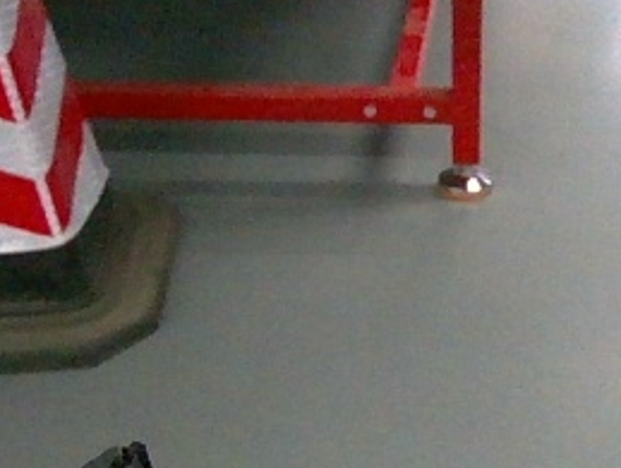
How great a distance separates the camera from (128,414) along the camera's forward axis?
39.51 inches

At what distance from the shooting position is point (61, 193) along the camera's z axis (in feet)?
3.621

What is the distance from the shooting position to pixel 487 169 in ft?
4.695

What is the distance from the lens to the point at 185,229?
1.332 m

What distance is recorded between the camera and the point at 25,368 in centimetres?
108.2

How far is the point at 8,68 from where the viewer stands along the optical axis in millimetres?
1030

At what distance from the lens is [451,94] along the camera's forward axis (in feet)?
4.254

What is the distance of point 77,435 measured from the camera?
98.4 cm

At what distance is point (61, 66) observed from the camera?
116.1 centimetres
